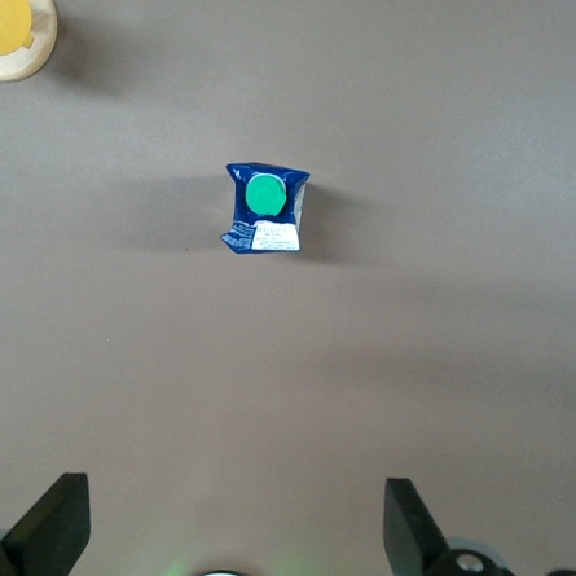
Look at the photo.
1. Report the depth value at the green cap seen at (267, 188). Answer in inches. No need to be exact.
15 inches
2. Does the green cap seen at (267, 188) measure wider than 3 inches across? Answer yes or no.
no
